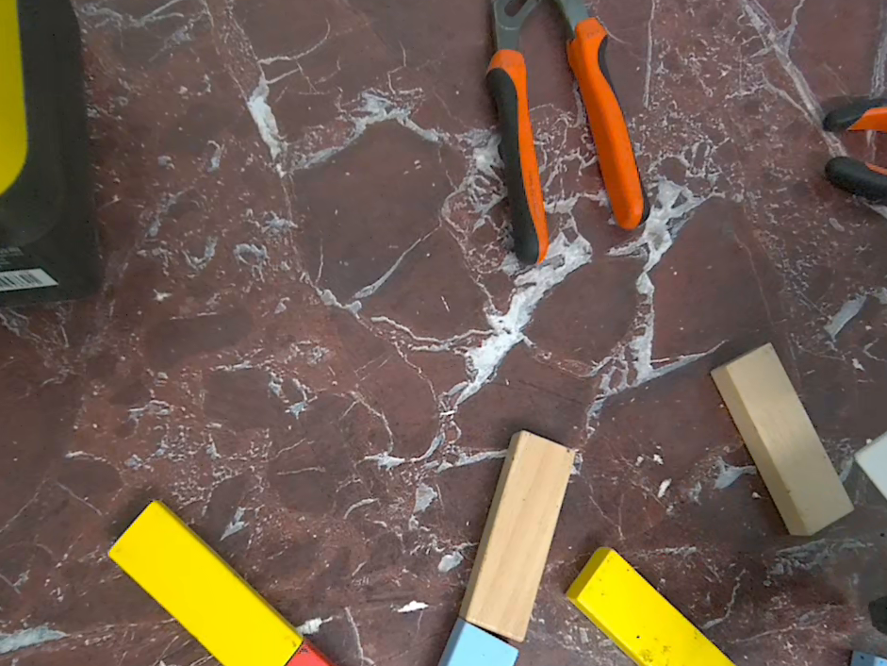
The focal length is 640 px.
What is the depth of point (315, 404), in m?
0.316
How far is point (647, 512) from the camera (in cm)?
32.7
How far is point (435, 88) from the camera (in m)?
0.348
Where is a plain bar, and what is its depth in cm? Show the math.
Location: (780, 451)
Opposite edges: (752, 457), (813, 426)
Size in the image = sqrt((813 - 752)^2 + (457 - 426)^2) = 68 px
Actual size ≈ 3.5 cm
Distance = focal length * actual size / size in the image = 640 * 3.5 / 68 = 32.9 cm
